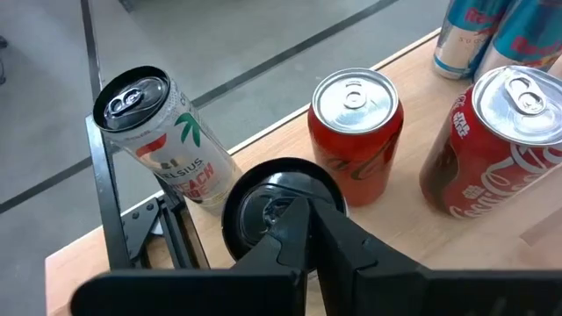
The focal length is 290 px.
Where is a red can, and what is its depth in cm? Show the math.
Position in the image: (356, 112)
Edges: (308, 123), (395, 147)
Span in the image = √((395 − 308)² + (147 − 123)²) = 90 px
Actual span ≈ 6.0 cm
Distance from the camera = focal length × actual span / span in the image = 290 × 6.0 / 90 = 19.3 cm
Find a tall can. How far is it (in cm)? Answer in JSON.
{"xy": [147, 118], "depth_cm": 16.9}
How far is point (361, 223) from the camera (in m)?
0.265
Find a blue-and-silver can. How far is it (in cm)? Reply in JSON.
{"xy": [525, 45], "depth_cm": 22.7}
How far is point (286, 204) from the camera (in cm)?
12.4
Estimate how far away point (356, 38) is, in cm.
164.4
